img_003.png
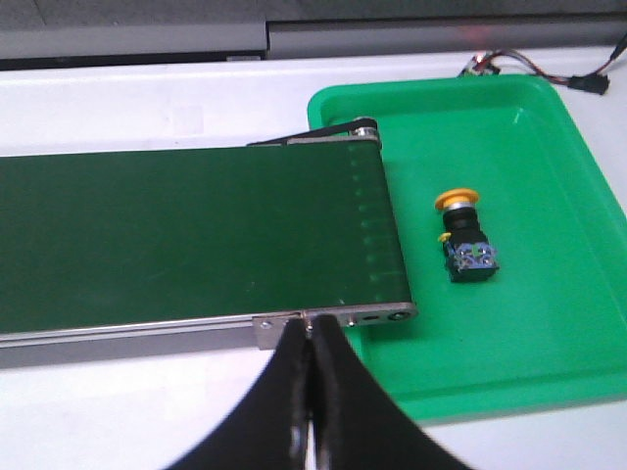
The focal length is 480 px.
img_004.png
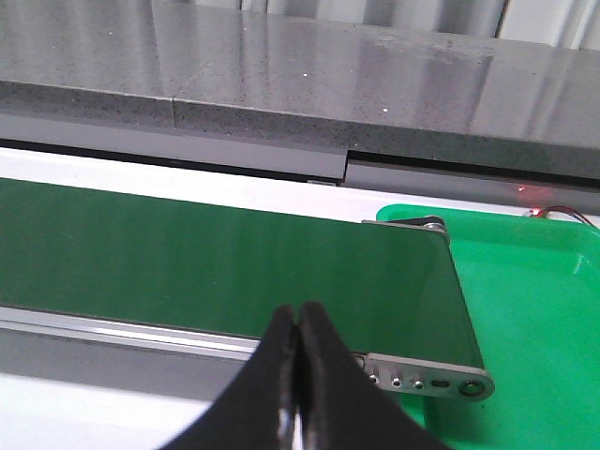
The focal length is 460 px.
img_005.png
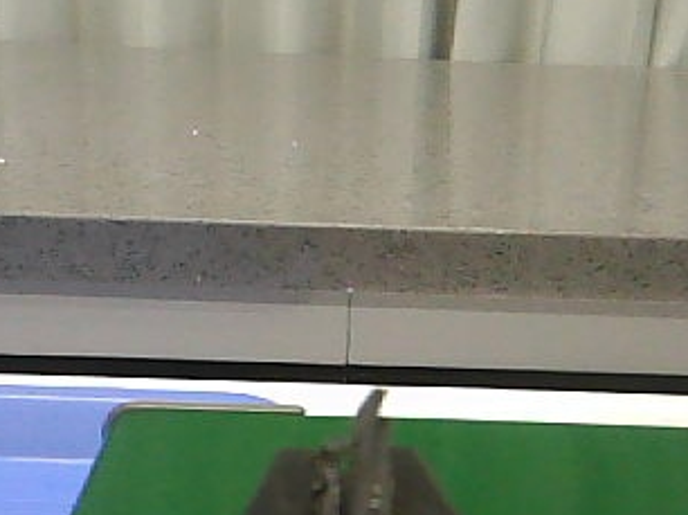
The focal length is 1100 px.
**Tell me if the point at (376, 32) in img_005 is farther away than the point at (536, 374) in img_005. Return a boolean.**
True

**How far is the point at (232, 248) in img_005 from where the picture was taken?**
23.9 in.

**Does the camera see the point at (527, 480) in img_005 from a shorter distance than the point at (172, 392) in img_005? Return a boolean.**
True

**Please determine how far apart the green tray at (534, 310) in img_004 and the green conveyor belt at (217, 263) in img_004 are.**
12.2 in.

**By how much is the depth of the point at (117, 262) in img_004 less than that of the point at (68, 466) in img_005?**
7.0 in.

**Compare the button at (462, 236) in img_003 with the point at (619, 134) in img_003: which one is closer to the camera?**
The button at (462, 236) in img_003.

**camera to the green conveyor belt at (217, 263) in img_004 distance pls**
14.1 in.

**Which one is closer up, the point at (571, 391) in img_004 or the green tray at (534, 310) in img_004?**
The point at (571, 391) in img_004.

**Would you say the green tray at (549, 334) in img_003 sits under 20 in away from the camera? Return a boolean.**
True

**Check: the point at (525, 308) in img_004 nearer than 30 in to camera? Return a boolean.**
True

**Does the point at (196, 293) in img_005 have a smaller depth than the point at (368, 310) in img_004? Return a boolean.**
False

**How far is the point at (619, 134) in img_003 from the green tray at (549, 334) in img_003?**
10.1 in.

